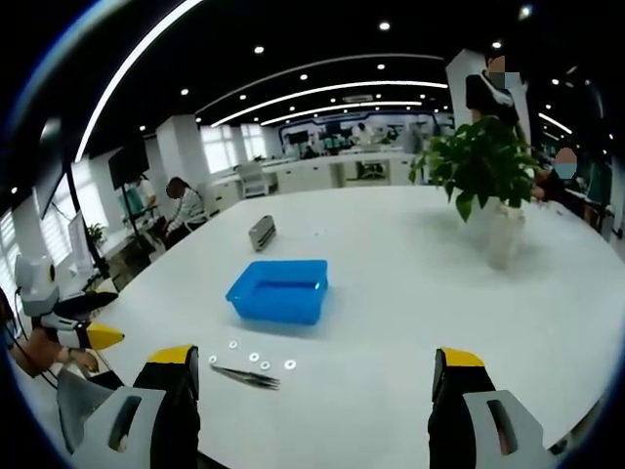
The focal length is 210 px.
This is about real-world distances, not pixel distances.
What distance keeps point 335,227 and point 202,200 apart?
2.132 metres

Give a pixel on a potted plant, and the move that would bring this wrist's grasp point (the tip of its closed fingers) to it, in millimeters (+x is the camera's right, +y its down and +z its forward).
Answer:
(479, 166), offset (356, -245, 194)

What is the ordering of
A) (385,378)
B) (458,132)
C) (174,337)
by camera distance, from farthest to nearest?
(458,132) > (174,337) > (385,378)

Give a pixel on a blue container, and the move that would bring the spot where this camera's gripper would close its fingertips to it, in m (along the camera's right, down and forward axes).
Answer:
(280, 289), offset (-0.074, 0.020, 0.290)

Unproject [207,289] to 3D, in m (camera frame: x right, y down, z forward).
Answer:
(-0.267, 0.099, 0.457)

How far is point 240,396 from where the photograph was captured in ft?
0.717

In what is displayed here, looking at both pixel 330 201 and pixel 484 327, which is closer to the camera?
pixel 484 327

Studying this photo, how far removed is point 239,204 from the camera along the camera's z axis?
118.4 centimetres

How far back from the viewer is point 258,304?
1.072ft

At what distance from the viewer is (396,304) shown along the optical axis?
328 millimetres

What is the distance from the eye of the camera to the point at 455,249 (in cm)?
42.8

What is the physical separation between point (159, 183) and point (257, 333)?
5.107m

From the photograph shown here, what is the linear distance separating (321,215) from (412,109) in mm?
5819

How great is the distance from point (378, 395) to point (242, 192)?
3.403 meters

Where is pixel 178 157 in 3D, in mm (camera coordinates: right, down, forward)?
(-2739, -1846, 3169)

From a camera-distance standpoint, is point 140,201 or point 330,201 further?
point 140,201

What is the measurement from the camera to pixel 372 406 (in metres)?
0.187

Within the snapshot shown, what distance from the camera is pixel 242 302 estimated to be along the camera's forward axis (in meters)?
0.333

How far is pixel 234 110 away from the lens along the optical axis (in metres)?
4.270
